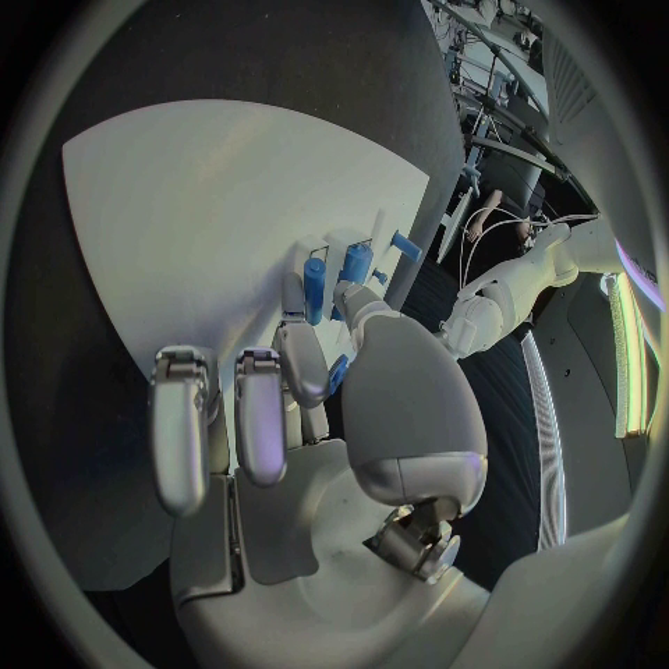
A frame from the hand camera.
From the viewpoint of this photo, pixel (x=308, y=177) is 0.10 m away.
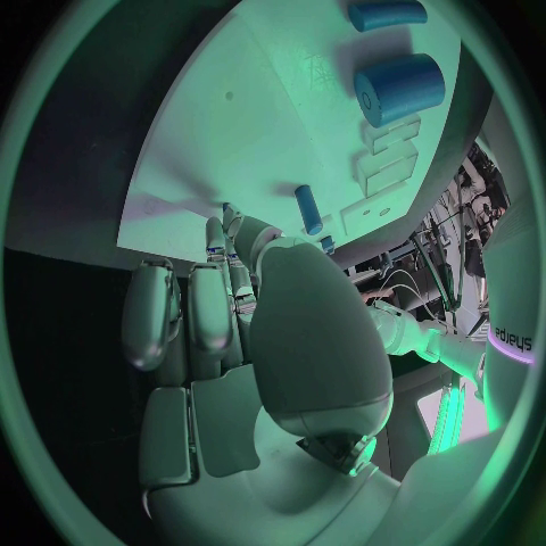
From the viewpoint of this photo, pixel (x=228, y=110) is 0.07 m away.
